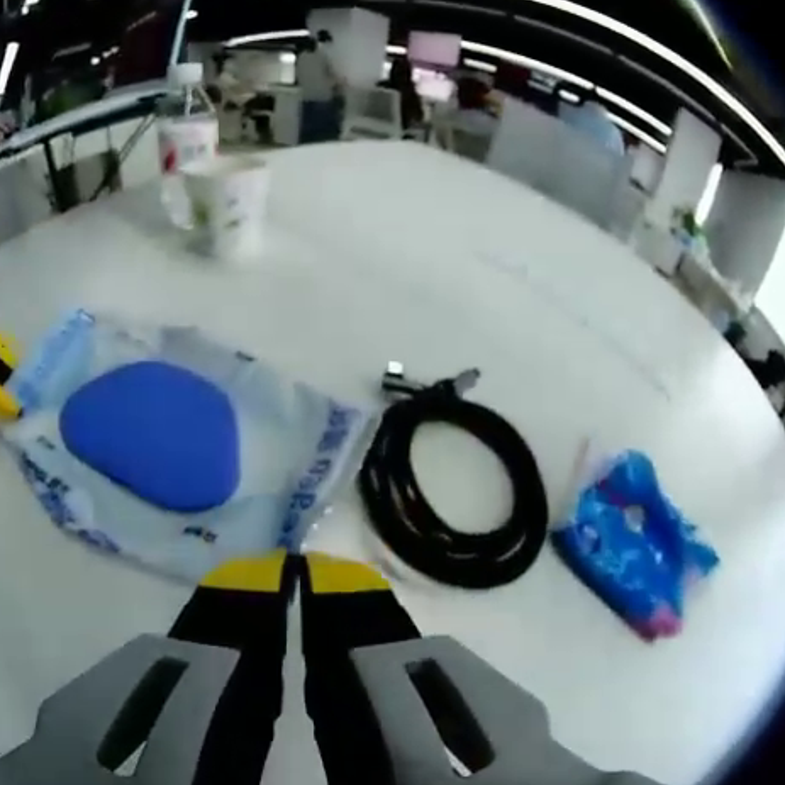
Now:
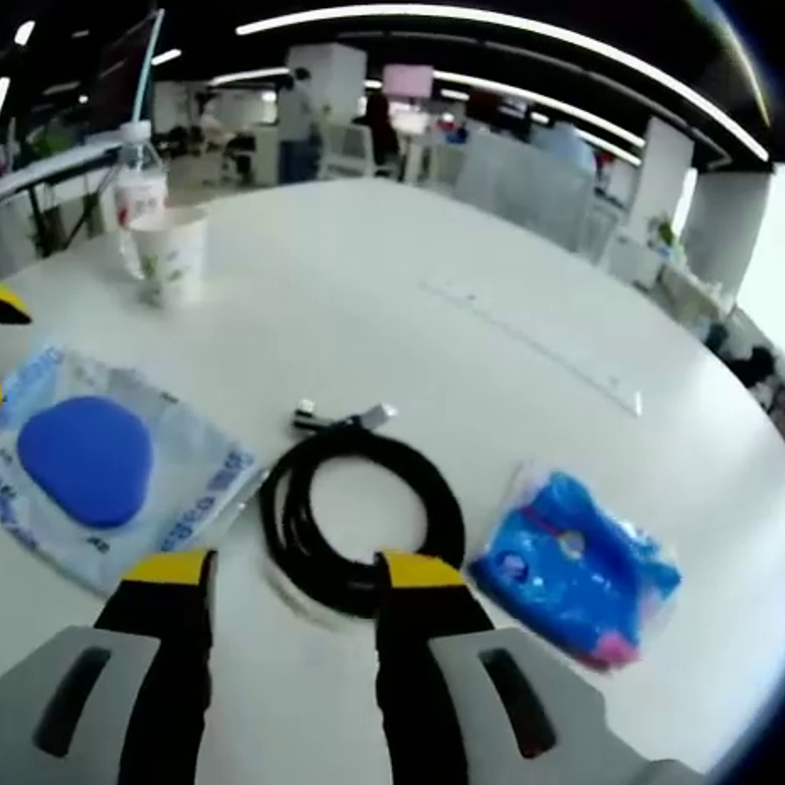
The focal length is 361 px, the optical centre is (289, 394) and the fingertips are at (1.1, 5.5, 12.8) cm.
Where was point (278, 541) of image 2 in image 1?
[379, 511]
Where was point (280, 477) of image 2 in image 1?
[381, 442]
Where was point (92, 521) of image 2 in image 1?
[184, 506]
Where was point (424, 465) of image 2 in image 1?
[511, 434]
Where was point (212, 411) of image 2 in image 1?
[295, 366]
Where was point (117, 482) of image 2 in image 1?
[203, 457]
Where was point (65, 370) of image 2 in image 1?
[104, 334]
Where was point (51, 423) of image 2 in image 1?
[100, 396]
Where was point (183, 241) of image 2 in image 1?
[243, 189]
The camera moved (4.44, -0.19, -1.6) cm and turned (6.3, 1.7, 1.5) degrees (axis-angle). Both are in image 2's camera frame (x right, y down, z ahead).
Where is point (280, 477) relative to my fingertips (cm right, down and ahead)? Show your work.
Same point in image 1: (381, 442)
Lens distortion: small
Corrected for the turn = (381, 442) rotated by (-6.3, -1.7, -1.5) degrees = (373, 480)
Parallax in x = 373 − 280 = 93 px
Pixels from centre = 373 − 289 = 84 px
Depth = (focal length × move right − pixels from centre × move ahead) / parallax = (361 × 4.44 − 84 × (-1.6)) / 93 = (1602.84 − (-134.4)) / 93 = 1737.24 / 93 = 18.7 cm
Right of the camera = (x − centre x) × depth / focal length = (280 − 289) × 18.7 / 361 = -0.5 cm
Down from the camera = (y − centre y) × depth / focal length = (477 − 394) × 18.7 / 361 = 4.3 cm
Offset = (right, down, depth) − fingertips = (-0.5, 4.3, 18.7) − (1.1, 5.5, 12.8) = (-1.6, -1.2, 5.9) cm
Is that point where the fingertips would close? no
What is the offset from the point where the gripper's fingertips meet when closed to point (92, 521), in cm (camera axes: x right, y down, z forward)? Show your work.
Same point in image 1: (184, 506)
Lens distortion: too large to triangulate
Depth ≈ 16.0 cm
Right of the camera ≈ -10.3 cm
Down from the camera ≈ 6.7 cm
Offset = (right, down, depth) − fingertips = (-10.3, 6.7, 16.0) − (1.1, 5.5, 12.8) = (-11.4, 1.2, 3.2) cm
Is that point where the fingertips would close? no
